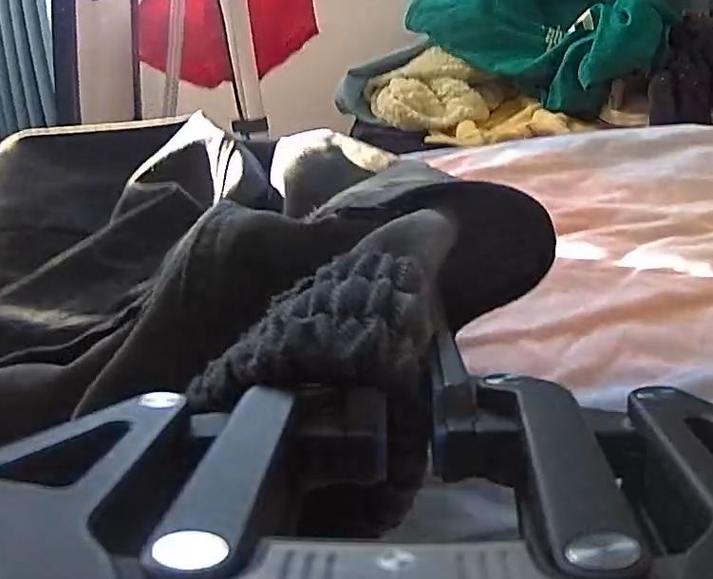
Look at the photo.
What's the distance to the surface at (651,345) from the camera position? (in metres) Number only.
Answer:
0.41
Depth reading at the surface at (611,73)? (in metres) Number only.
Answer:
1.27
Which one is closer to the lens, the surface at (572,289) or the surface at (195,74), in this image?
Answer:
surface at (572,289)
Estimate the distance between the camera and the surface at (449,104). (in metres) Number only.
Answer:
1.43
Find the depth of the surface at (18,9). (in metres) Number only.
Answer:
1.62
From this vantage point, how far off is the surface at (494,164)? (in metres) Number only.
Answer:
0.64
